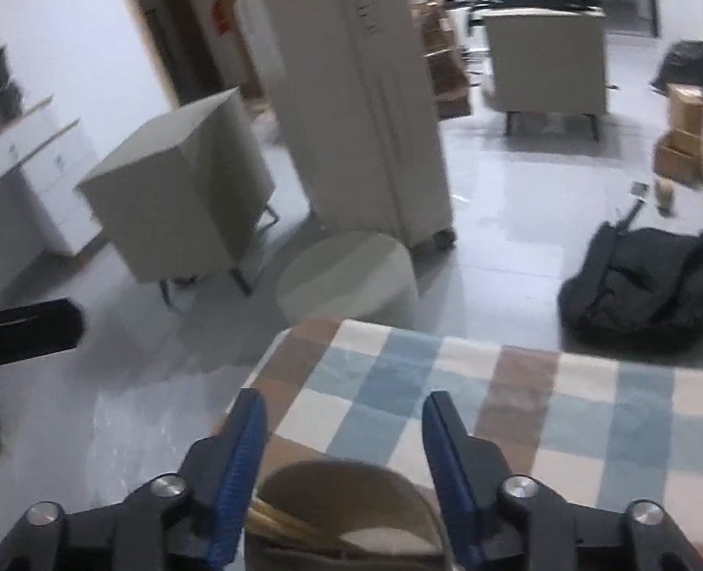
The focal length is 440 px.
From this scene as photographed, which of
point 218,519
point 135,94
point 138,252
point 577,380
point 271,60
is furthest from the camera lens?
point 135,94

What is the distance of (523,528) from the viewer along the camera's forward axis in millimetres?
67

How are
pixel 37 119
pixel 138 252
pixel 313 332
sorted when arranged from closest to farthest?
1. pixel 313 332
2. pixel 138 252
3. pixel 37 119

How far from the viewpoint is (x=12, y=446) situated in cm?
95.8

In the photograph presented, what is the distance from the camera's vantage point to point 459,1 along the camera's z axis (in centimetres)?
134.6

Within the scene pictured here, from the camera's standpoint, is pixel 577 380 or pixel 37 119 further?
pixel 37 119

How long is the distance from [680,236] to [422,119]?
657 mm

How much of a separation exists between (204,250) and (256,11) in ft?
1.970

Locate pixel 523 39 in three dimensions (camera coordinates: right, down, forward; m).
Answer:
(0.577, -0.824, 1.224)

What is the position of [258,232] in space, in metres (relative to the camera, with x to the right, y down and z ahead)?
(-0.310, -0.177, 1.435)

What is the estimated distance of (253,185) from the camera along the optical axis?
4.075 feet

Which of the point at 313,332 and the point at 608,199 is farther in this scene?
the point at 608,199

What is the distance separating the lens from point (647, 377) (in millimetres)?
354

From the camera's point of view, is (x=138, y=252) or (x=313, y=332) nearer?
(x=313, y=332)

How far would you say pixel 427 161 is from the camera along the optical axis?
935mm

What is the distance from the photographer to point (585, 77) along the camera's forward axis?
121.7 centimetres

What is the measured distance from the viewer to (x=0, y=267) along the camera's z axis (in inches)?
63.12

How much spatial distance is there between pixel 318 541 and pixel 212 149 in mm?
998

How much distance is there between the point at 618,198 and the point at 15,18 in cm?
256.7

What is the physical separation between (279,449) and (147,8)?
4.073 meters

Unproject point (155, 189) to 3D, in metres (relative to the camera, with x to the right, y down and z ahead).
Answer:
(-0.464, -0.228, 0.953)

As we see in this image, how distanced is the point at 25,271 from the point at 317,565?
2.226 m

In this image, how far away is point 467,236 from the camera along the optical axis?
3.777 feet
